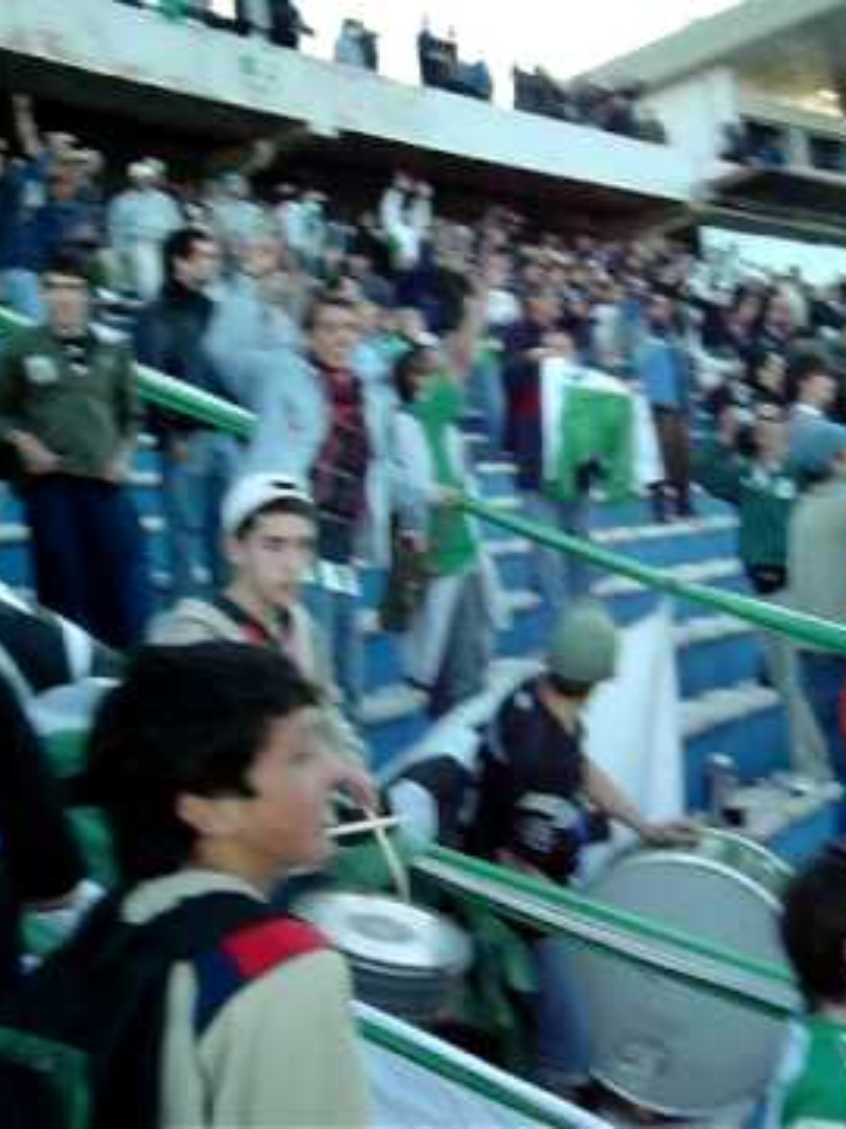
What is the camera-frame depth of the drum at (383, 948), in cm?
236.5
